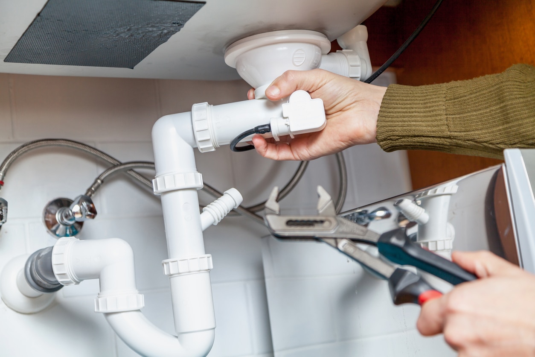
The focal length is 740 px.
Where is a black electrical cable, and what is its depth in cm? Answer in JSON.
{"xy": [248, 133], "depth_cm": 76.9}
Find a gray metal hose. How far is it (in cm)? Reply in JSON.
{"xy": [118, 170], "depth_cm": 89.2}
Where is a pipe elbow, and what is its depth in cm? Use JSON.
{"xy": [174, 143], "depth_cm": 76.8}
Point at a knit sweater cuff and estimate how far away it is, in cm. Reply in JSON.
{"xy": [413, 118], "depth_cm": 76.3}
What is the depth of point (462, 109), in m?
0.734
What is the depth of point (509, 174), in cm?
59.6
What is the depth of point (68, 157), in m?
0.901
